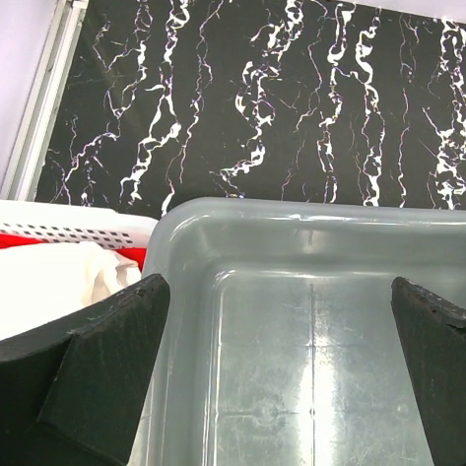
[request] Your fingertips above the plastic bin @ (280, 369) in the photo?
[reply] yes
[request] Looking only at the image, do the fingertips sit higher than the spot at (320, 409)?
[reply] yes
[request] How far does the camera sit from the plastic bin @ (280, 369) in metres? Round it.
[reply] 0.42 m
